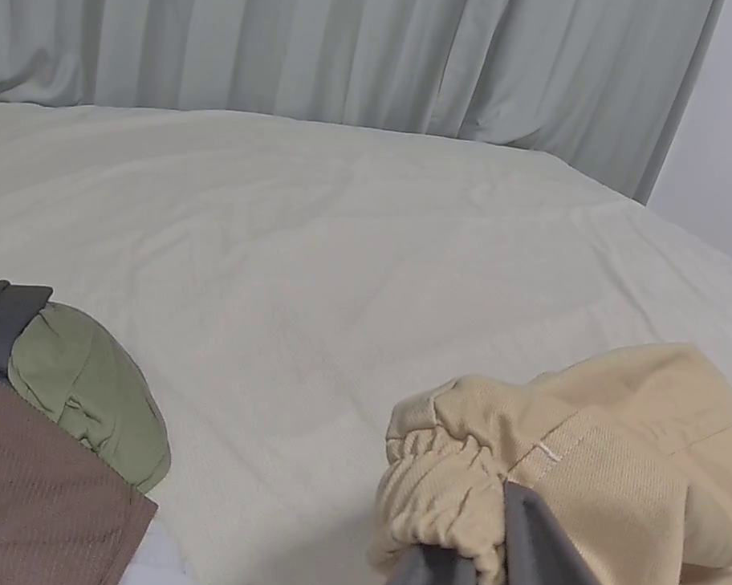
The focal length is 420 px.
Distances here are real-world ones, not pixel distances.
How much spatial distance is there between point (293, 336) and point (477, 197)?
56.8cm

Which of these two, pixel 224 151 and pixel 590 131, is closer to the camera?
pixel 224 151

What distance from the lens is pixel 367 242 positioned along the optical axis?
0.53 metres

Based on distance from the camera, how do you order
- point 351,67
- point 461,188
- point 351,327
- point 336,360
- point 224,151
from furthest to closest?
point 351,67 > point 461,188 > point 224,151 > point 351,327 > point 336,360

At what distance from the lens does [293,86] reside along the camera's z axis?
1.10 m

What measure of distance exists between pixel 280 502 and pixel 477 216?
57.5cm

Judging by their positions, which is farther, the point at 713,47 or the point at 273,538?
the point at 713,47

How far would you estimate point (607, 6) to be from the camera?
1.18 meters

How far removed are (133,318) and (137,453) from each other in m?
0.15

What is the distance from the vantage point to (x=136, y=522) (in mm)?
194

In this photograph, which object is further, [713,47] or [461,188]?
[713,47]

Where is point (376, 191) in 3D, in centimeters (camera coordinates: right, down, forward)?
(1.5, -17.3, 71.2)

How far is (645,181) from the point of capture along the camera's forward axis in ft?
5.88

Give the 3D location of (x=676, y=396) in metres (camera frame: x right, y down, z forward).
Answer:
(0.228, 0.083, 0.251)

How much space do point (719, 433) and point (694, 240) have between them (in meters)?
0.99

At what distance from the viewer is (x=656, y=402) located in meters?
0.24

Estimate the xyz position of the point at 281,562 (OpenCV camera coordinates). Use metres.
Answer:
(-0.052, 0.144, 0.207)

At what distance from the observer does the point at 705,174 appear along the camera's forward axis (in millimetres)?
1587

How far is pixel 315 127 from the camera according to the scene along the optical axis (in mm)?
1069

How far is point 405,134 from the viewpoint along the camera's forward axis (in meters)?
1.24

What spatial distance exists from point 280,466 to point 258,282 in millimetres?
207

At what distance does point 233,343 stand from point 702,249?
1.09 m

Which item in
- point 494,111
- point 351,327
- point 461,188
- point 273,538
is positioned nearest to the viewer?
point 273,538
